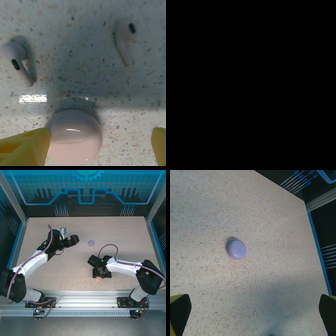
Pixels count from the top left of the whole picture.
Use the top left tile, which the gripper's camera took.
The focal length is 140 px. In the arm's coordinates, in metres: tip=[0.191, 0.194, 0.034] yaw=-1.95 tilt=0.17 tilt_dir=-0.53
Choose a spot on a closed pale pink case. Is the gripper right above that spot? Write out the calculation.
Closed pale pink case: at (74, 138)
Where the gripper would land: (99, 121)
Error right in the picture ≈ -0.020 m
Error up in the picture ≈ -0.008 m
Picture right, in the arm's axes = (cos(yaw), sin(yaw)) = (cos(-1.95), sin(-1.95)) = (-0.370, -0.929)
Picture up, in the arm's axes = (-sin(yaw), cos(yaw)) = (0.929, -0.370)
Move = error right · picture right + error up · picture up = -0.020 · (-0.370, -0.929) + (-0.008) · (0.929, -0.370) = (0.000, 0.022) m
Goal = tip + move = (0.191, 0.194) + (0.000, 0.022) = (0.191, 0.216) m
Distance to move = √(0.000² + 0.022²) = 0.022 m
Lined up (within 0.02 m)? 0.022 ≥ 0.02, so no
